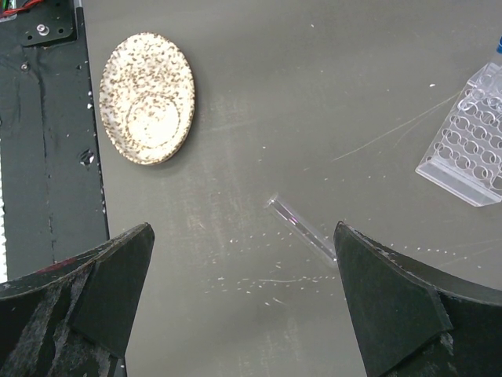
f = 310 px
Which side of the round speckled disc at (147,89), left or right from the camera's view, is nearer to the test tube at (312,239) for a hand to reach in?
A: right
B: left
A
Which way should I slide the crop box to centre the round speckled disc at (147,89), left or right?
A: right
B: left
B
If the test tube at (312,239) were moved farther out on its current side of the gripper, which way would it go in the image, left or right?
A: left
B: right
B
